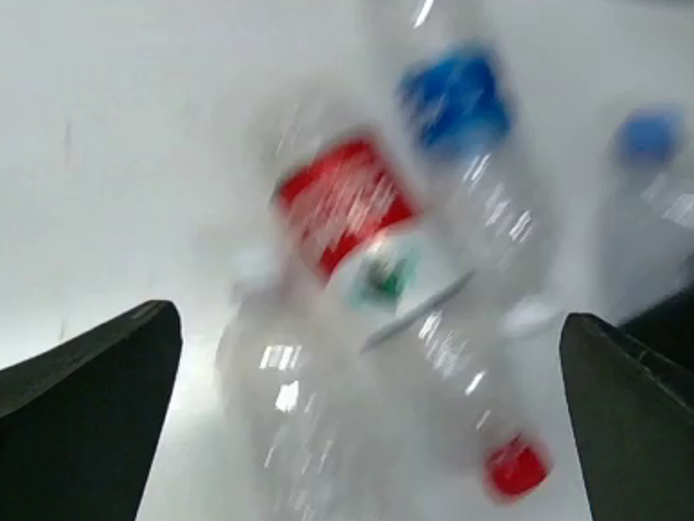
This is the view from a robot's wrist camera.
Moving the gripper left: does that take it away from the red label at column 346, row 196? No
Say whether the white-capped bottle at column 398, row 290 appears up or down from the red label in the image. Down
